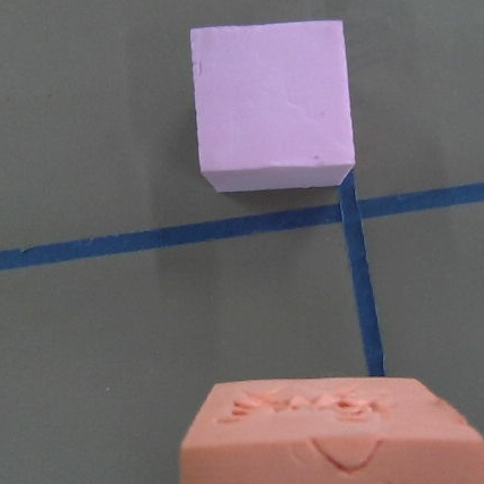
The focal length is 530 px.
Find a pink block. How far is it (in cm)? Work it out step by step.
Location: (270, 82)
Edges: (268, 25), (278, 188)
Size in the image = sqrt((278 - 268)^2 + (188 - 25)^2) = 163 px
Real size ≈ 7.1 cm
Depth = focal length * real size / size in the image = 530 * 7.1 / 163 = 23.1 cm
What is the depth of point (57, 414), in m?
0.260
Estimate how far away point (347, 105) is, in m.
0.213
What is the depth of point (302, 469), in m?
0.116
